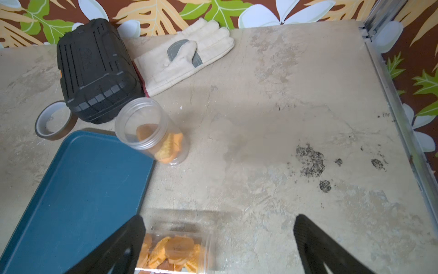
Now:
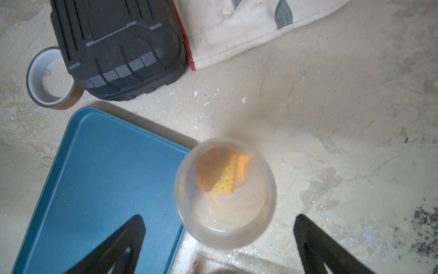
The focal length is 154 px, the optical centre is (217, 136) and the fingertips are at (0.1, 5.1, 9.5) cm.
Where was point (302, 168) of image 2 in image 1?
[222, 139]
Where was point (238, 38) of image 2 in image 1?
[173, 75]
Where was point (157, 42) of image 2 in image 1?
[120, 79]
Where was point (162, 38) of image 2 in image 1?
[123, 77]
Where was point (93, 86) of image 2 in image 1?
[81, 109]
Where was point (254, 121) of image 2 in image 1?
[188, 118]
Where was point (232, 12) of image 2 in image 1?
[169, 64]
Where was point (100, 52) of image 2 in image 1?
[87, 90]
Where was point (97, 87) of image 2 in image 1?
[84, 110]
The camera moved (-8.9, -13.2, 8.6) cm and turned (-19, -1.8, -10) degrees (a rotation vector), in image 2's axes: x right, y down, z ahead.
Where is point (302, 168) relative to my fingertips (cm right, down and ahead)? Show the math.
Same point in image 1: (222, 139)
Lens distortion: small
With the camera's turn undone = (222, 139) rotated by (19, 1.8, 10) degrees = (231, 88)
Shift in y = 88 - 168 = -80 px
Pixels from centre = 88 - 136 = -48 px
Depth = (focal length * move down - pixels from centre * move ahead) / shift = (154 * (-13.2) - (-48) * 8.6) / (-80) = (-2032.8 - (-412.8)) / (-80) = -1620 / (-80) = 20.2 cm
Right of the camera ≈ 11.1 cm
Down from the camera ≈ 4.0 cm
Offset = (right, down, depth) - fingertips = (11.1, 4.0, 20.2) - (0.1, 5.1, 9.5) = (11.0, -1.1, 10.7) cm
Between the fingers? no
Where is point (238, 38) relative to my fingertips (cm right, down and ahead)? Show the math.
Same point in image 1: (173, 75)
Lens distortion: small
With the camera's turn undone = (173, 75) rotated by (19, 1.8, 10) degrees = (187, -4)
Shift in x = 187 - 238 = -51 px
Pixels from centre = 187 - 217 = -30 px
Depth = (focal length * move right - pixels from centre * move ahead) / shift = (154 * (-8.9) - (-30) * 8.6) / (-51) = (-1370.6 - (-258)) / (-51) = -1112.6 / (-51) = 21.8 cm
Right of the camera ≈ 2.9 cm
Down from the camera ≈ -12.9 cm
Offset = (right, down, depth) - fingertips = (2.9, -12.9, 21.8) - (0.1, 5.1, 9.5) = (2.8, -18.0, 12.3) cm
Between the fingers? no
